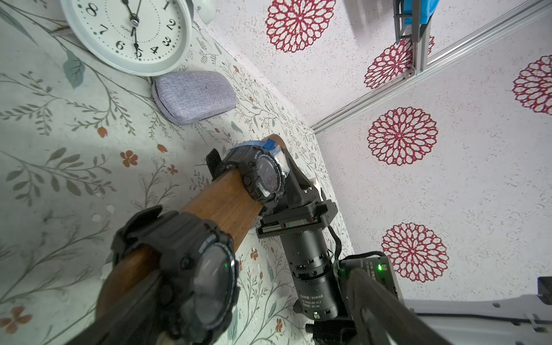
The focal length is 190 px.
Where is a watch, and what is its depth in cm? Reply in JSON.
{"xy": [251, 156], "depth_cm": 17.9}
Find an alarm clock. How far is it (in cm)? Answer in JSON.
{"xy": [136, 34], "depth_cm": 18.4}
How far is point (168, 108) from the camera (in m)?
0.221
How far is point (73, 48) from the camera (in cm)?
18.1
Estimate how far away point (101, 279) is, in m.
0.139
